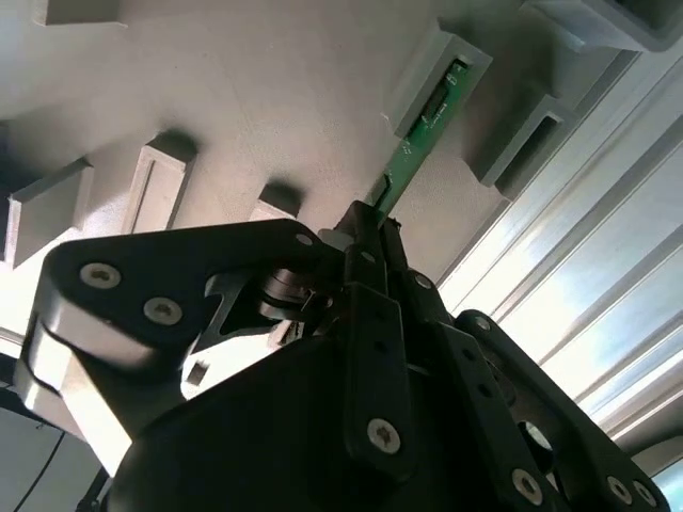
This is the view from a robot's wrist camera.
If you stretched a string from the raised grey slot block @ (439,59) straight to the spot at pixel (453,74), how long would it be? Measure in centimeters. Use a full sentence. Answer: The Euclidean distance from the raised grey slot block @ (439,59) to the spot at pixel (453,74) measures 0.7 cm.
